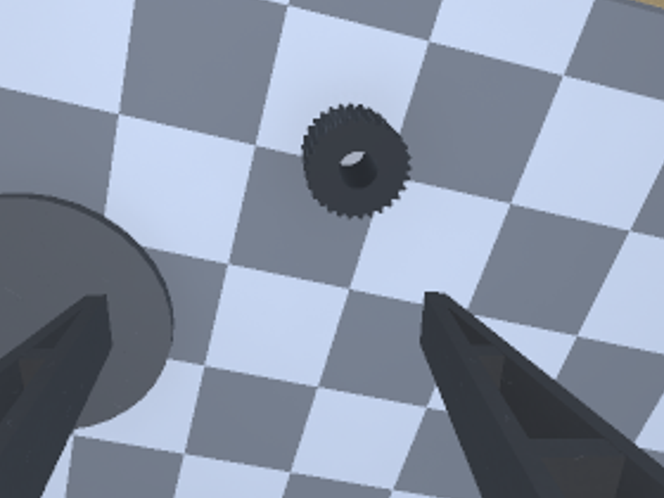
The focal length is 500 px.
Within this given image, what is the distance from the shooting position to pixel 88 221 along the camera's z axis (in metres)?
0.146

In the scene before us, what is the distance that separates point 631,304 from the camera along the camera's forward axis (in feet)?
0.607

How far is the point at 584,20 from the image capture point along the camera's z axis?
0.139 metres

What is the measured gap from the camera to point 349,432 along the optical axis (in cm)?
20.0

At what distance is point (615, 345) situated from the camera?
0.192 m

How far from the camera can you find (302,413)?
193 millimetres

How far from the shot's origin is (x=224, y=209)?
15.3cm

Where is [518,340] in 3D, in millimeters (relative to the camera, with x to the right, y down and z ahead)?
(63, 30, 187)

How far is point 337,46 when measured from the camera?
134mm
